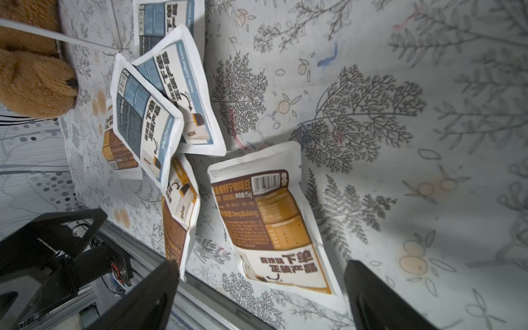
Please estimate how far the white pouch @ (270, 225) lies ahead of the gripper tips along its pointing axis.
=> Around 3.7 centimeters forward.
